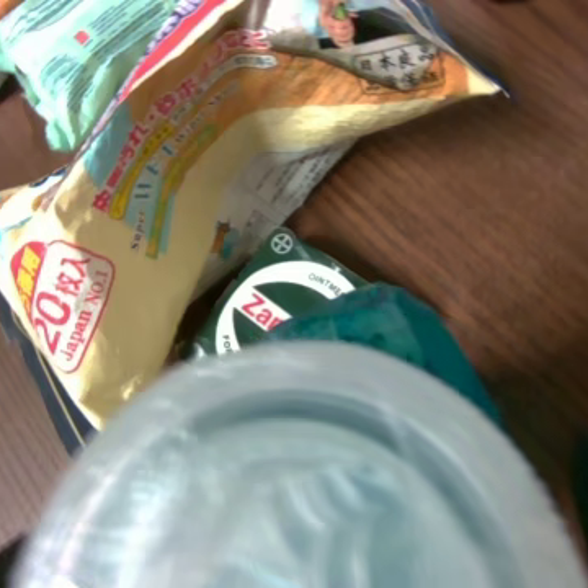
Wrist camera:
> which way does the yellow snack bag located at (265, 80) need to move to get to the pale green pouch located at (69, 43)? left or right?
[A] left
[B] right
A
> i'm wondering: would 20 cm forward take the fingertips past the yellow snack bag located at (265, 80)?
[A] No
[B] Yes
B
> In the image, which vertical direction moves the gripper away from the yellow snack bag located at (265, 80)?
[A] down
[B] up
A
